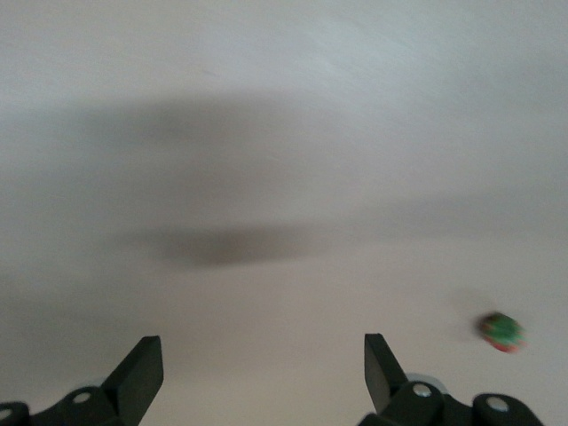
Operator: Camera-to-surface at <171, 254> range (centimetres)?
Robot: 28.7 centimetres
Operator: I'd like to know the distance between the surface at <532, 280> and the surface at <82, 114>. Use centimetres.
Robot: 40.2 centimetres
Operator: Let me know the depth of the surface at <82, 114>. Use centimetres.
Robot: 24.6 centimetres
Operator: Has the surface at <363, 152> got more than 20 centimetres of space between it and the camera? True or false?
Robot: True
Operator: Which one is closer up, the surface at <532, 280> or the surface at <248, 185>?
Robot: The surface at <248, 185>
